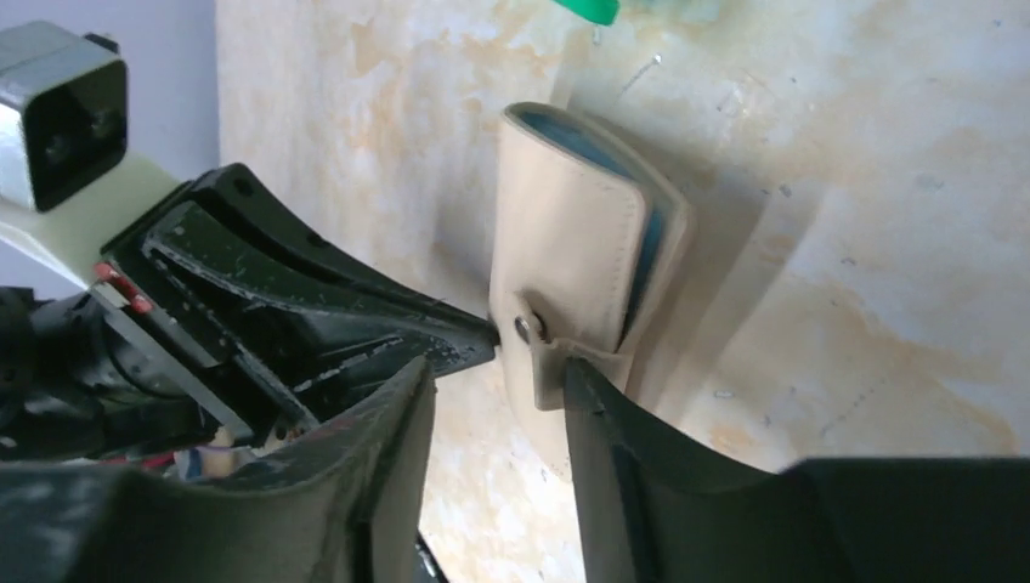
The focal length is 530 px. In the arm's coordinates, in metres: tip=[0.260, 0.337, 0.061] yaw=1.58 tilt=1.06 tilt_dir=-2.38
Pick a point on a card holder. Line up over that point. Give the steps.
Card holder: at (595, 218)
Spot straight below the gripper: (610, 340)
Error right in the picture ≈ 0.022 m (measured parallel to the ground, though from here the point appears left of the landing spot)
Error up in the picture ≈ 0.043 m
Picture right, in the arm's axes = (cos(yaw), sin(yaw)) = (cos(1.58), sin(1.58)) = (-0.009, 1.000)
Picture up, in the arm's axes = (-sin(yaw), cos(yaw)) = (-1.000, -0.009)
Move = error right * picture right + error up * picture up = 0.022 * (-0.009, 1.000) + 0.043 * (-1.000, -0.009) = (-0.043, 0.022) m
Goal = tip + move = (0.260, 0.337) + (-0.043, 0.022) = (0.217, 0.359) m
Distance to move = sqrt((-0.043)^2 + 0.022^2) = 0.048 m
Lined up before the move (within 0.02 m)? 0.048 >= 0.02, so no
